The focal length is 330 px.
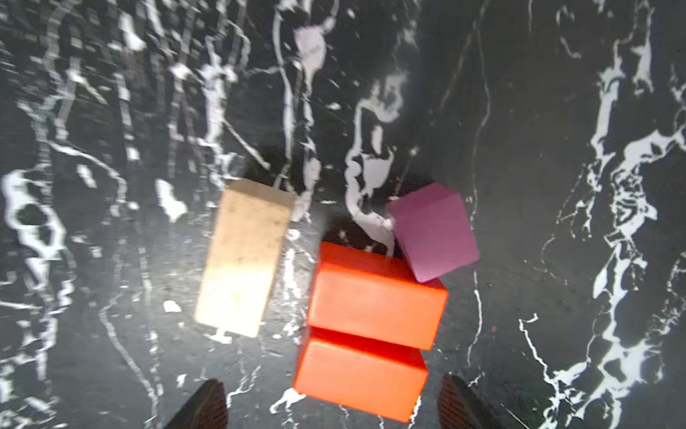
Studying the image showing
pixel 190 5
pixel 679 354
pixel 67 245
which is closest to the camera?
pixel 190 5

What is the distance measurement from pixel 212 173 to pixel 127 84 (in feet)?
0.170

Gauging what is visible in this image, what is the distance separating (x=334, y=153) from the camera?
0.521 ft

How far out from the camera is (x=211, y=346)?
0.180 meters

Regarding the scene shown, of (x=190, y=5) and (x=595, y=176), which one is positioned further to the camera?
(x=595, y=176)

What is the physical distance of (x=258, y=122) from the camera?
0.154 metres

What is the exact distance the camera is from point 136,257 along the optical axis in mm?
166

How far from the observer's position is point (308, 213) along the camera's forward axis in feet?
0.541

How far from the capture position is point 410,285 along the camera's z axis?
5.68 inches

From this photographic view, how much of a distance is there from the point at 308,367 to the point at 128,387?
0.110 m

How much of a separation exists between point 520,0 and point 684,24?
0.079m

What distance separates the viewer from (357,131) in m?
0.157

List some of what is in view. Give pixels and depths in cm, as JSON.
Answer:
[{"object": "plain-wood bar", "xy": [242, 262], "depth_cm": 14.0}, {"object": "purple cube", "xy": [435, 232], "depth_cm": 13.9}]

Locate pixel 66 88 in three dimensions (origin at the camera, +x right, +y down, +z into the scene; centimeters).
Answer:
(-12.5, -5.3, 14.6)

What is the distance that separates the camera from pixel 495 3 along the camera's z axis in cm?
14.7

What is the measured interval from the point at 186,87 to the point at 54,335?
0.464 feet

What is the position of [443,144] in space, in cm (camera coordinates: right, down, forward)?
(4.8, -3.2, 16.0)

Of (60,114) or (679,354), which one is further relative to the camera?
(679,354)
